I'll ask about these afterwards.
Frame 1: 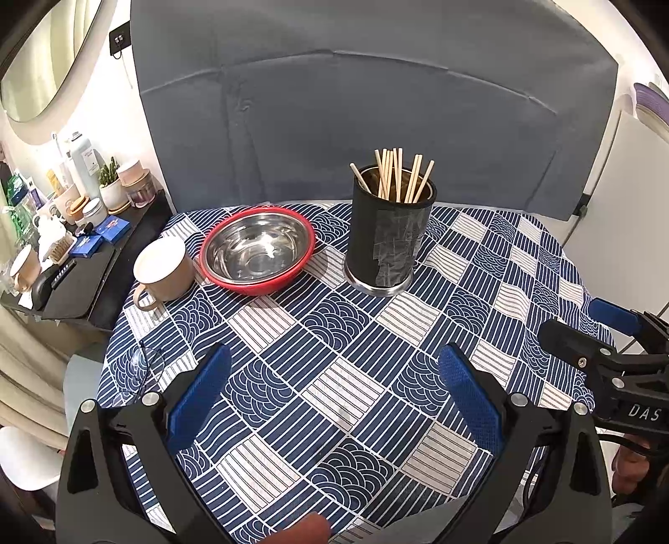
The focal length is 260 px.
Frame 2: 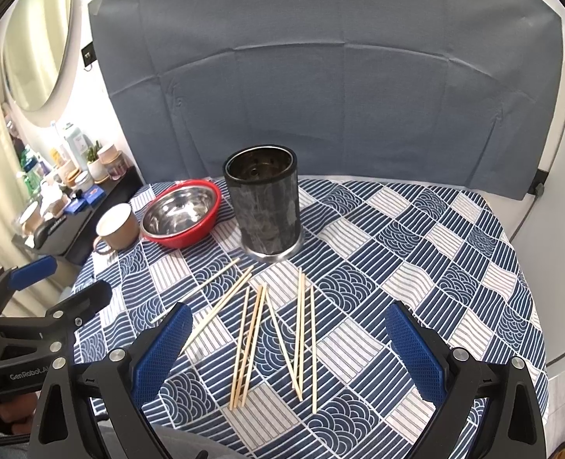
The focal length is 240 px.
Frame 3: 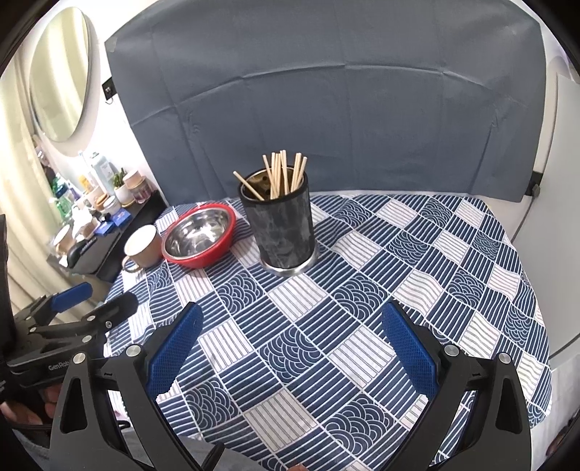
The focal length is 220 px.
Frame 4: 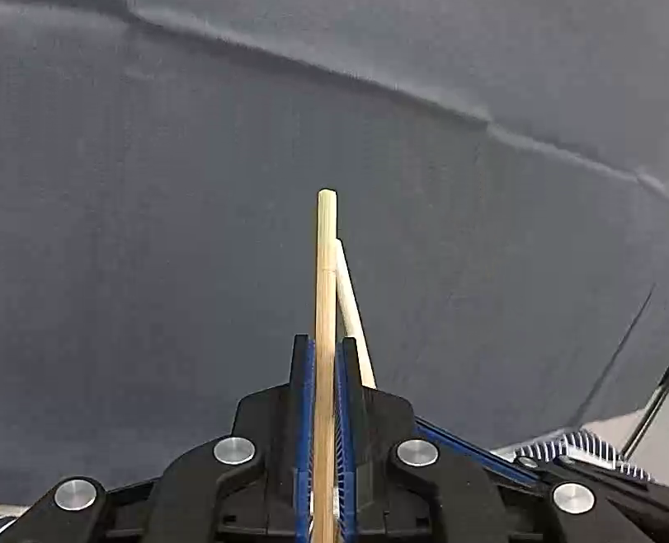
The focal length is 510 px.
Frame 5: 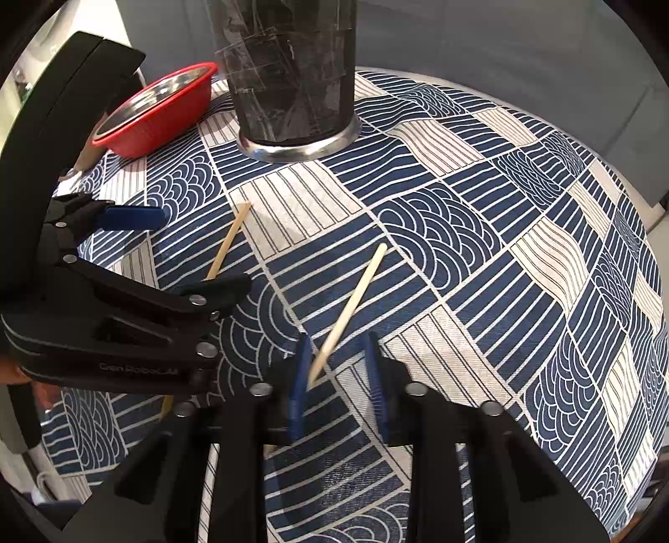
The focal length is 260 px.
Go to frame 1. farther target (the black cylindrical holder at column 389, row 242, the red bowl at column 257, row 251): the red bowl
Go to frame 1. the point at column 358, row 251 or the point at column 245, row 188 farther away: the point at column 245, row 188
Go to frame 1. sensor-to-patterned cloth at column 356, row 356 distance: 13 inches
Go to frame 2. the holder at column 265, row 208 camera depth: 13 inches
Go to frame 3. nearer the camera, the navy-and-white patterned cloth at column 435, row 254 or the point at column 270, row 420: the point at column 270, row 420
